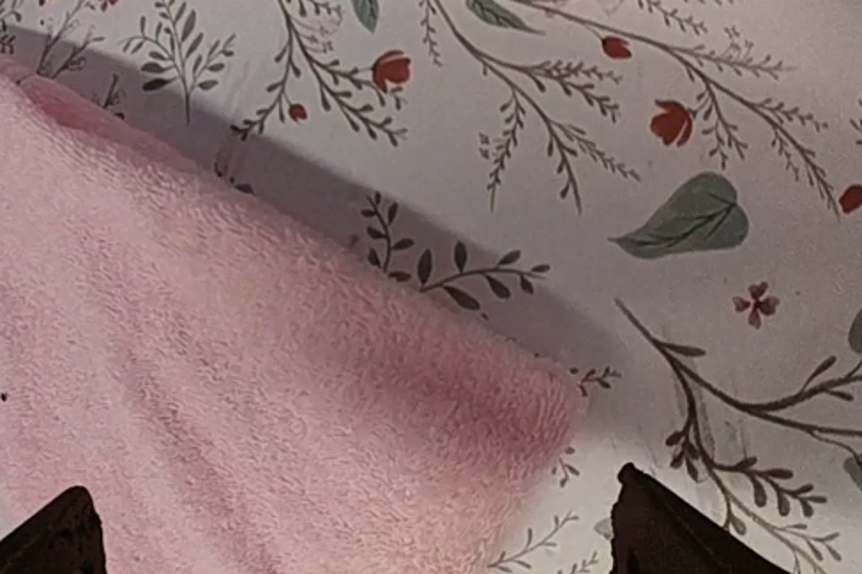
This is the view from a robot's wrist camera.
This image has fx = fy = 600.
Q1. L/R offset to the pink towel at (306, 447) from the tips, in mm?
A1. Left: 13 mm.

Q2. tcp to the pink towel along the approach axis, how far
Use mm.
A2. Approximately 46 mm.

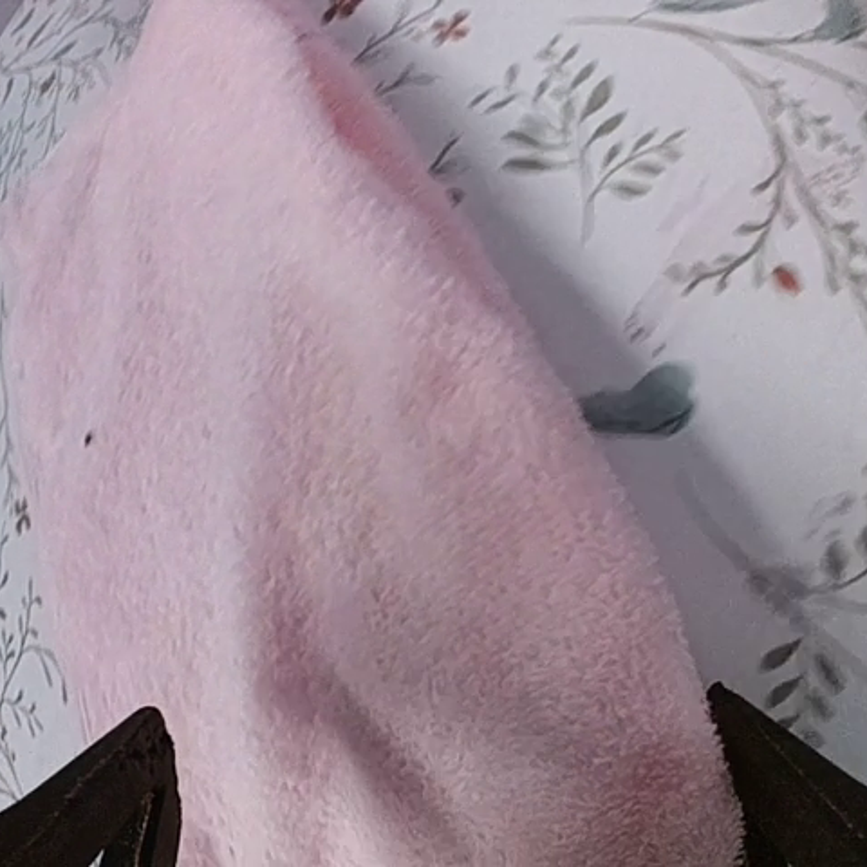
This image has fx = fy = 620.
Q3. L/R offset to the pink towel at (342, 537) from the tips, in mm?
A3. Left: 19 mm.

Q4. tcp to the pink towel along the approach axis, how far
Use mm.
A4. Approximately 36 mm.

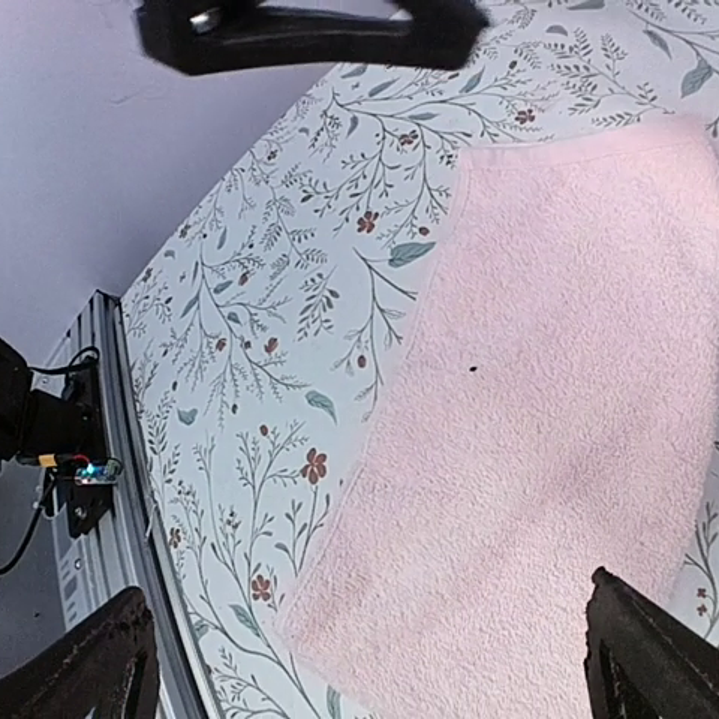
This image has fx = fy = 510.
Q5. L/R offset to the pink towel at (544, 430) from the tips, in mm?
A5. Right: 77 mm.

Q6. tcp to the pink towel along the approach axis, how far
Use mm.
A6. Approximately 114 mm.

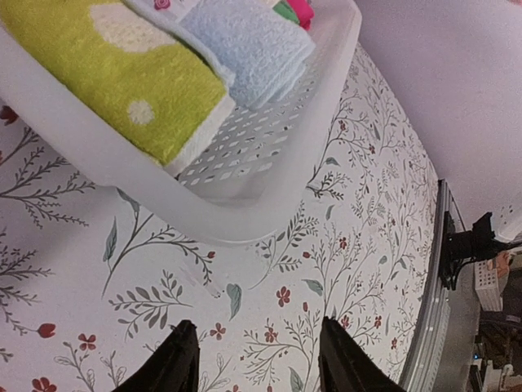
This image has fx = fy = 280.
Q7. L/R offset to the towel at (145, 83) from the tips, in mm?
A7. Left: 43 mm.

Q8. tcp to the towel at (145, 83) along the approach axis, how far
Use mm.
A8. Approximately 39 mm.

